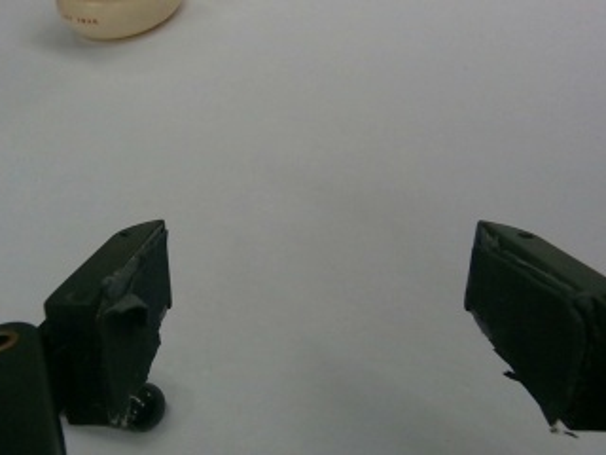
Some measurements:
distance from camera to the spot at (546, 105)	9.4 inches
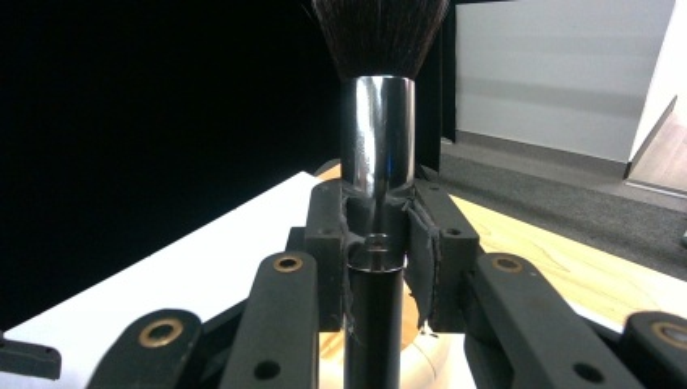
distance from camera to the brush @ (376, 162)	3.6 inches
